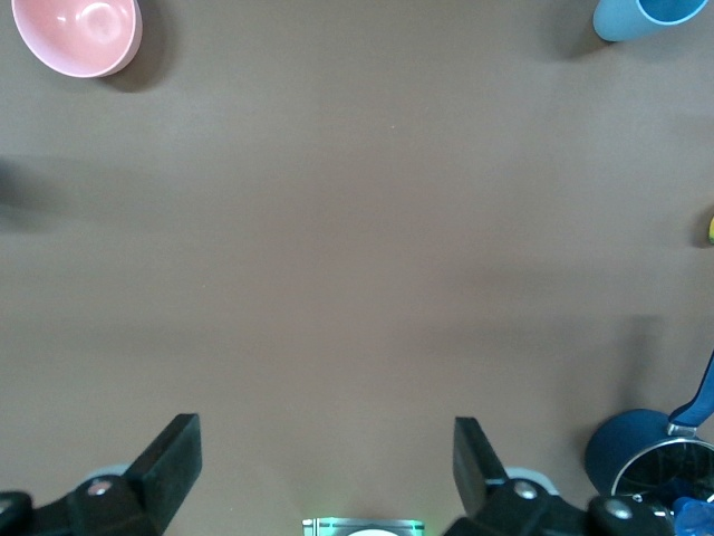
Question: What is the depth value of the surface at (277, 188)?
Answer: 57.4 centimetres.

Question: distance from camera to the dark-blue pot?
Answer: Its depth is about 58.7 centimetres.

